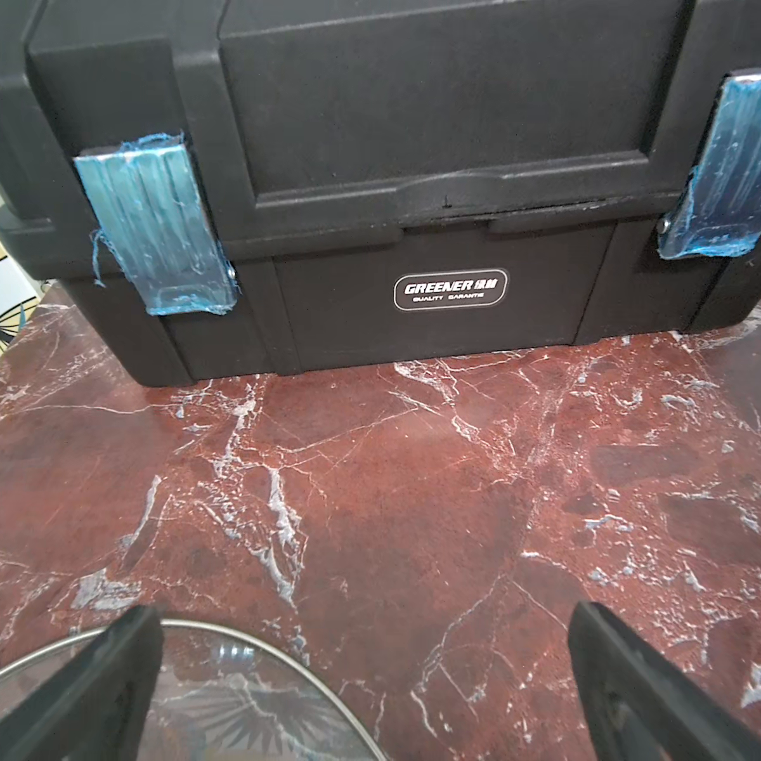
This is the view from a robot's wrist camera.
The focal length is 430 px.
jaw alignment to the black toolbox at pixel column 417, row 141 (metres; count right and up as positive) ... [0.02, 0.09]
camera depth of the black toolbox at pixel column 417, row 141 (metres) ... 0.17
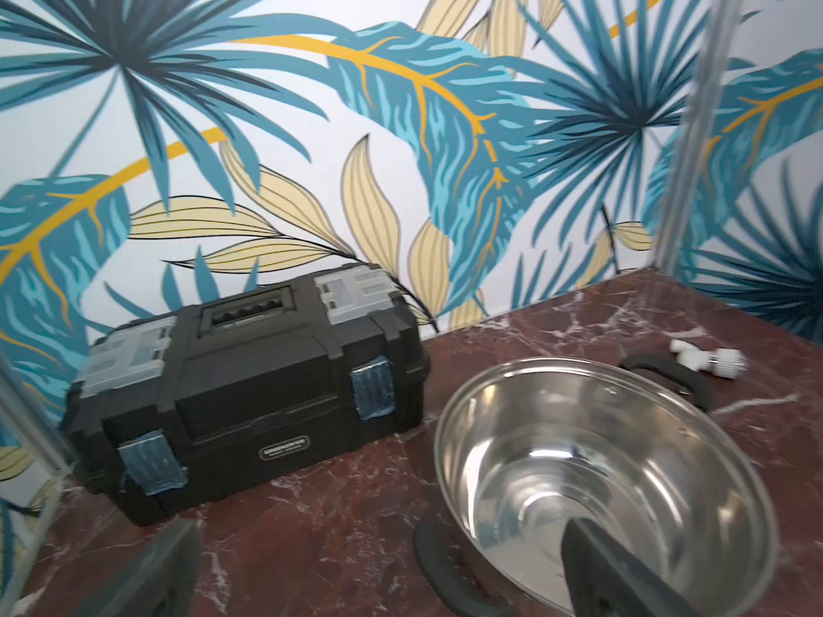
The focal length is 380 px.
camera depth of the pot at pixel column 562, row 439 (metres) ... 0.46
